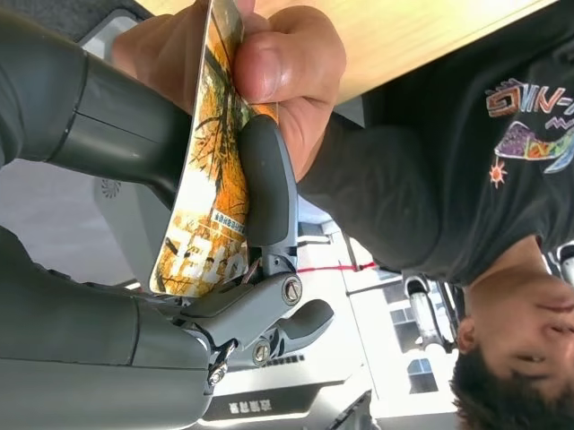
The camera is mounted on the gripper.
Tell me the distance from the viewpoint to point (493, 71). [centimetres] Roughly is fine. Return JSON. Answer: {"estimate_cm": 55}
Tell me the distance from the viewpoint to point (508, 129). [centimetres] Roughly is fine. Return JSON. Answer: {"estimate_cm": 55}
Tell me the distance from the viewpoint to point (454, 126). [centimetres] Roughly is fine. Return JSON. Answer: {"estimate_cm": 55}
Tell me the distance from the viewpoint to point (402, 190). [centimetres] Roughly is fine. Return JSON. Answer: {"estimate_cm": 53}
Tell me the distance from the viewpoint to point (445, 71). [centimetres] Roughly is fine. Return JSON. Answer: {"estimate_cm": 57}
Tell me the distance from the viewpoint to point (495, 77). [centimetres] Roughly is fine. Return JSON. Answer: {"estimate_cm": 55}
